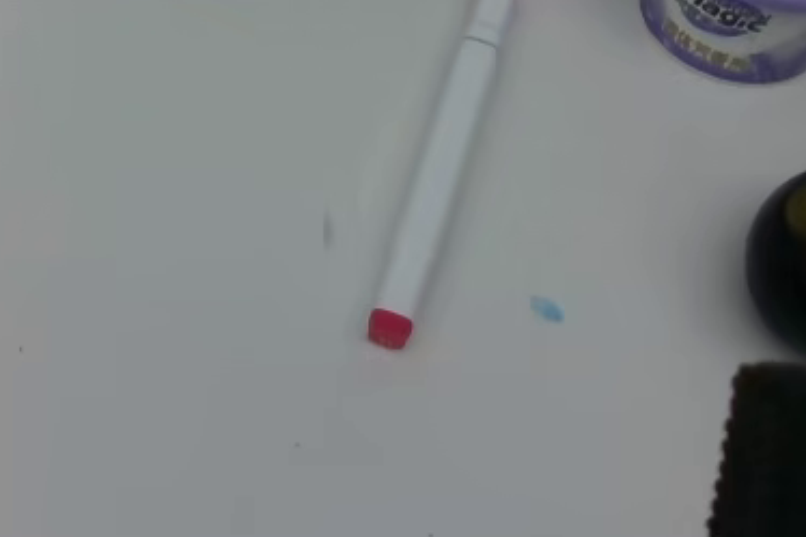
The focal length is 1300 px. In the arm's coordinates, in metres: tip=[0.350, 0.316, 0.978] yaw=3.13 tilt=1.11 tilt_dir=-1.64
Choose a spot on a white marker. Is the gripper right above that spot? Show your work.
White marker: pixel (447, 156)
Spot straight below the gripper: below the image
Gap right in the image ≈ 0.110 m
Gap up in the image ≈ 0.275 m
Image right, in the arm's axes = (cos(yaw), sin(yaw)) = (cos(3.13), sin(3.13)) = (-1.000, 0.012)
Image up, in the arm's axes = (-sin(yaw), cos(yaw)) = (-0.012, -1.000)
Move = gap right · image right + gap up · image up = 0.110 · (-1.000, 0.012) + 0.275 · (-0.012, -1.000) = (-0.113, -0.274) m
New position = tip + move = (0.350, 0.316) + (-0.113, -0.274) = (0.237, 0.042) m
Length of the move = √((-0.113)² + (-0.274)²) = 0.296 m
Lined up (within 0.02 m)? 0.296 ≥ 0.02, so no
